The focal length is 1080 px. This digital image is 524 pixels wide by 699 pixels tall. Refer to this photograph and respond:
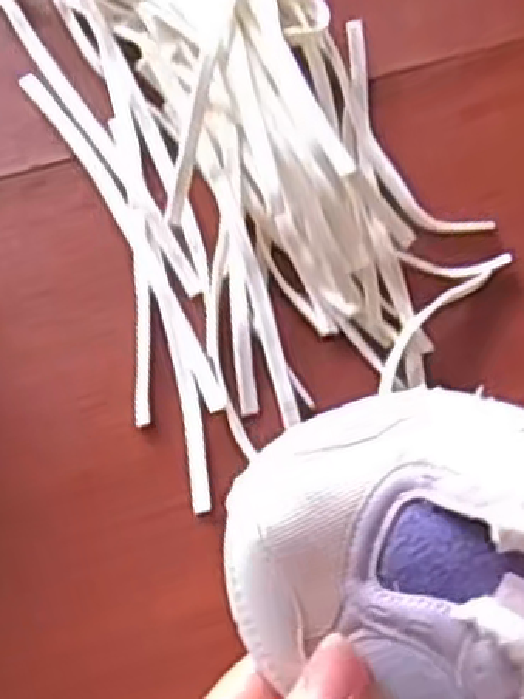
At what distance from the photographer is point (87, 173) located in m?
0.45

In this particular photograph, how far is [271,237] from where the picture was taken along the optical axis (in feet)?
1.43

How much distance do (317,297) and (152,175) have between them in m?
0.09

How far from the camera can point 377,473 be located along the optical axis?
27.3cm

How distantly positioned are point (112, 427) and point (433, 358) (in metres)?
0.13

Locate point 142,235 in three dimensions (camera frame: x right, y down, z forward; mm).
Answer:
(-48, -45, 436)

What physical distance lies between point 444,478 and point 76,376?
0.19 meters

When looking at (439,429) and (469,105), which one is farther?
(469,105)

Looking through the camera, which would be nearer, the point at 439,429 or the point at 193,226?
the point at 439,429

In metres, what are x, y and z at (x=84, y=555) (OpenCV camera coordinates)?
(-0.065, 0.075, 0.387)

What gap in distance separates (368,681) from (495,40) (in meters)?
0.31

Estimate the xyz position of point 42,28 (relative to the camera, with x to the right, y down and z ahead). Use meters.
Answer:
(-0.096, -0.138, 0.480)

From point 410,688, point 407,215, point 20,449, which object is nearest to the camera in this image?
point 410,688

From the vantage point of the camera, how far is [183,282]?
430 millimetres

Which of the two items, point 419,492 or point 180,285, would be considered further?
point 180,285

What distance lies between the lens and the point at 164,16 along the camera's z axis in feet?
1.50

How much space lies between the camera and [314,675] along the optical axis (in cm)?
26.6

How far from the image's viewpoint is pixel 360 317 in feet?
1.38

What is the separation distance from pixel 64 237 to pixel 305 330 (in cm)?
10.5

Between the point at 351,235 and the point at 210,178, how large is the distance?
6.2cm

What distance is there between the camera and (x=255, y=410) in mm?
412

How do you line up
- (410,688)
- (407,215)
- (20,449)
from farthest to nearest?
(407,215)
(20,449)
(410,688)

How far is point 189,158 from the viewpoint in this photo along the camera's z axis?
43.8cm
